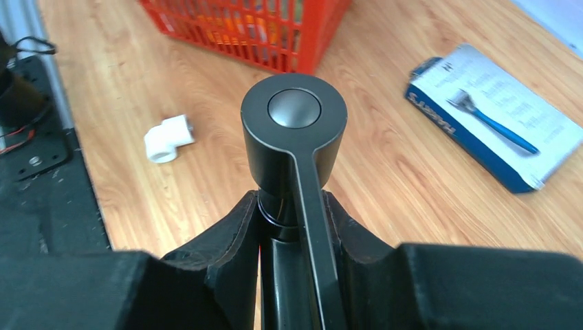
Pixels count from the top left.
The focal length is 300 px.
Is point (127, 161) in excess of 0.7m from the lens?
[A] No
[B] Yes
A

From where this photo was taken, how far away is point (529, 57)?
[A] 0.445m
[B] 0.206m
A

Farther one, point (84, 40) or point (522, 196)?
[A] point (522, 196)
[B] point (84, 40)
B

Can you tell how far point (251, 278) is from the camera?
[A] 0.024m
[B] 0.012m
[C] 0.094m
[D] 0.047m
C

Give the 3D distance separating point (251, 278) and point (127, 161).
[A] 0.669m
[B] 0.351m
B

Camera distance of point (376, 104)?
[A] 0.901m
[B] 0.414m
B

Report the depth value at point (216, 102).
[A] 0.861m
[B] 0.417m
B

